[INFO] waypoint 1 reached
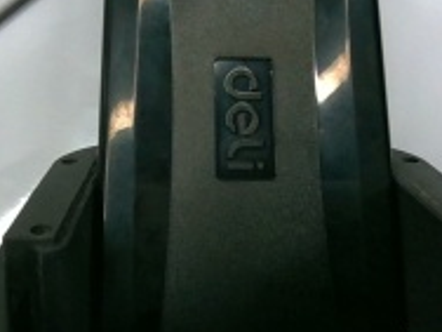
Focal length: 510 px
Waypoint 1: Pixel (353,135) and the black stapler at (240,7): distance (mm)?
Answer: 27
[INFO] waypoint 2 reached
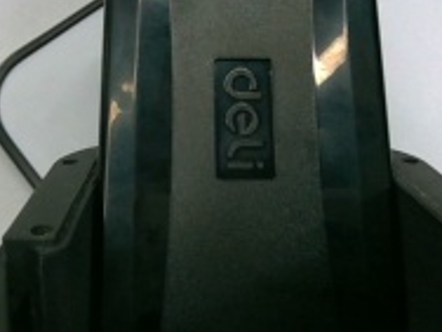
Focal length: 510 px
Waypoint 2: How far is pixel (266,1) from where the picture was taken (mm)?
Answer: 82
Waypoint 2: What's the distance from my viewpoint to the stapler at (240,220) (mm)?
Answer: 78
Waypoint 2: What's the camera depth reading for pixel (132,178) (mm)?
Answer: 77
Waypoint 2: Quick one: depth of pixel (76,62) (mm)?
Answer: 152
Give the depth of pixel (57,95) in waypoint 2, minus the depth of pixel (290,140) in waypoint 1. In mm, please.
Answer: 67
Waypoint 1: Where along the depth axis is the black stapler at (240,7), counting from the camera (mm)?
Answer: 82
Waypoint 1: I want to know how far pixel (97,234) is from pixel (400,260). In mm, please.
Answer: 49
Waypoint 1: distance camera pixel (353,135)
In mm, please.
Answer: 84
